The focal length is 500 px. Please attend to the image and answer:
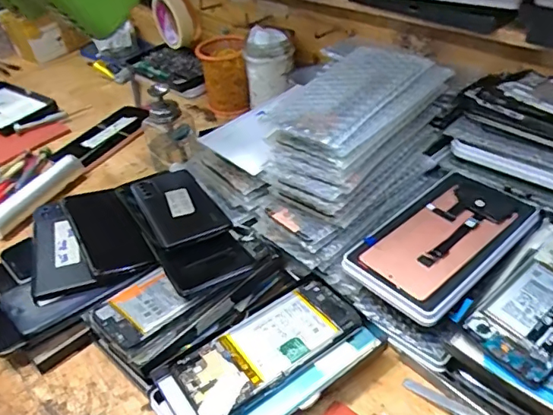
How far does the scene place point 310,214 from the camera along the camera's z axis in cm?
47.5

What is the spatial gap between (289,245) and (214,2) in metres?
0.471

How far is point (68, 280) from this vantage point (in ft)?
1.639

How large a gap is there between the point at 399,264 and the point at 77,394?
0.999 ft

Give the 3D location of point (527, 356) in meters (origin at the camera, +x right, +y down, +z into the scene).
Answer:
(0.191, 0.114, 0.374)

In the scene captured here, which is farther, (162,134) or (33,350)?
(162,134)

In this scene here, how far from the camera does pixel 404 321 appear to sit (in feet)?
1.469

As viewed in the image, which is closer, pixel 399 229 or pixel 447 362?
pixel 447 362

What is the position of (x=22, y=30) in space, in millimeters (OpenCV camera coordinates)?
(-467, -325, 931)

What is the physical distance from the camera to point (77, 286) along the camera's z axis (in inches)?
19.55

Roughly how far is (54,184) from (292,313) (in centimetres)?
37.7

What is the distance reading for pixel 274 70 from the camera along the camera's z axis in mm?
713

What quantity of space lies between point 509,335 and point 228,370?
0.746 feet

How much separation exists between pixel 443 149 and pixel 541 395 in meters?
0.279

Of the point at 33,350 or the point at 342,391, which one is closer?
the point at 342,391

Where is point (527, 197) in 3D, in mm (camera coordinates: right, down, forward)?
(249, -10, 487)

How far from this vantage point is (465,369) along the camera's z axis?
1.368 feet

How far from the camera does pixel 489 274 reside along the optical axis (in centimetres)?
44.0

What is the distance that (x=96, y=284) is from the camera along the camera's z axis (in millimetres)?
498

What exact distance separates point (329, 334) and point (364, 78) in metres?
0.235

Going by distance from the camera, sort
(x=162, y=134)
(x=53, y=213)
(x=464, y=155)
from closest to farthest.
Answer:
(x=464, y=155) → (x=53, y=213) → (x=162, y=134)

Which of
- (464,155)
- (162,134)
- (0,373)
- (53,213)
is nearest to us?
(0,373)

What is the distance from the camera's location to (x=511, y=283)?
41.9cm
